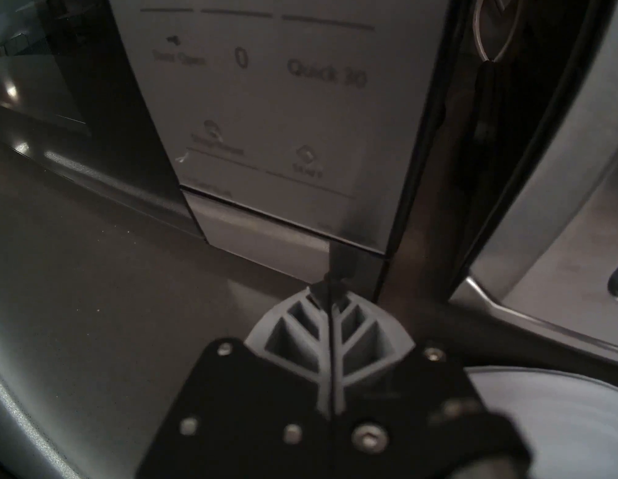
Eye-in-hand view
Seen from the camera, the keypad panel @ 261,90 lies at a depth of 2.6 in.
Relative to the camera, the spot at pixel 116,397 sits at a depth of 4.9 in.
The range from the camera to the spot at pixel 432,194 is 7.3 in.
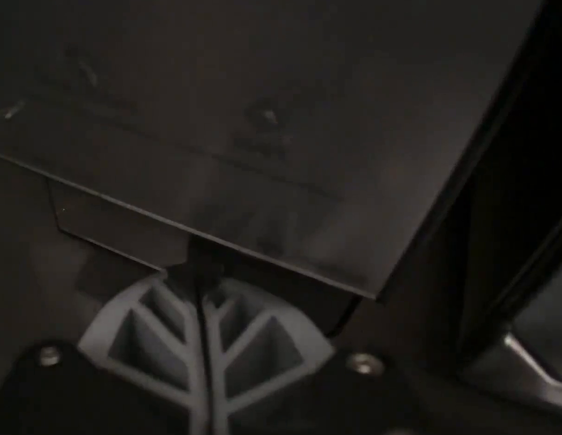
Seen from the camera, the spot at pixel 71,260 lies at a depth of 5.5 in.
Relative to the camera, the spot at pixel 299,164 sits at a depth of 2.6 in.
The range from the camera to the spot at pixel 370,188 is 2.6 in.
